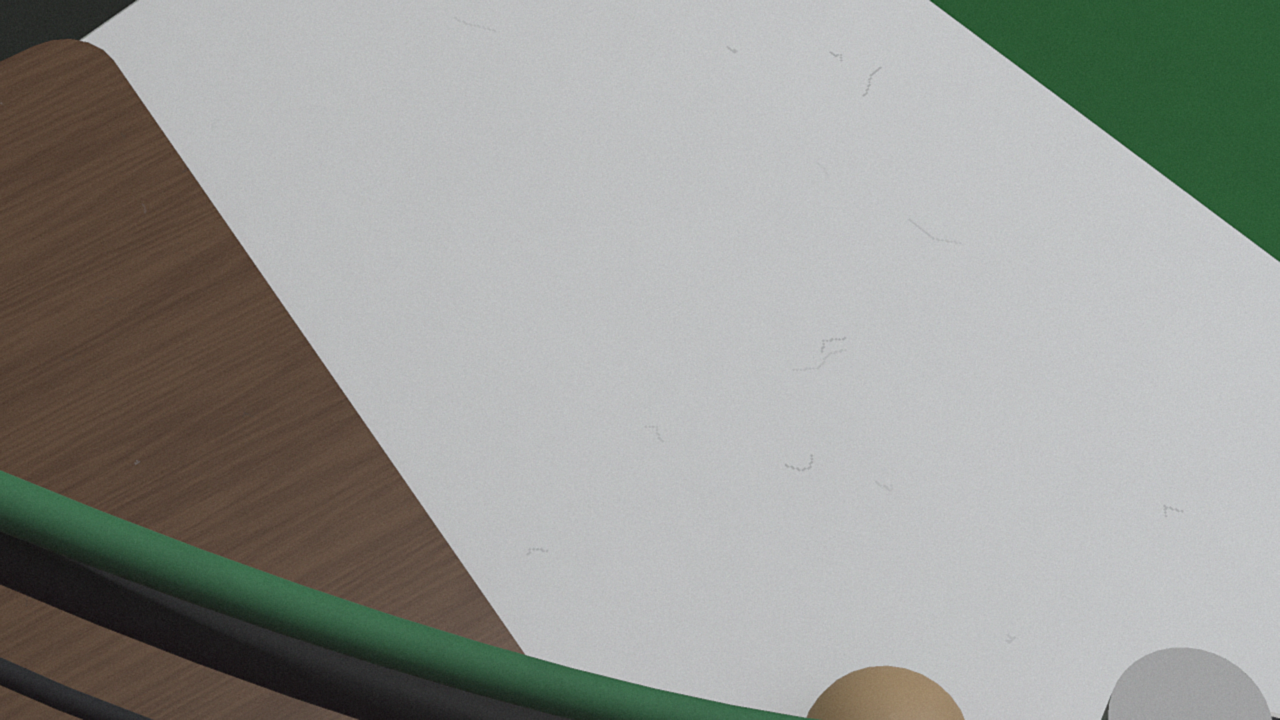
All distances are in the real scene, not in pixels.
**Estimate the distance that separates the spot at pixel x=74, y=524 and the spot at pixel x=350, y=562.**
~0.272 m

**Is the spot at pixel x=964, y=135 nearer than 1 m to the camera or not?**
yes

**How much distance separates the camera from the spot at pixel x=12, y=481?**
It's about 0.380 m away.

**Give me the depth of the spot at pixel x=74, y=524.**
It's 0.384 m away.

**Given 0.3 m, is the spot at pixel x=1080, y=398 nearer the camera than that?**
no

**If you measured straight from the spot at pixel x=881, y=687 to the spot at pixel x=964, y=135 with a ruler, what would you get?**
0.192 m or so.

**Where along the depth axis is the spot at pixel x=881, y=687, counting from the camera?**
It's 0.600 m away.

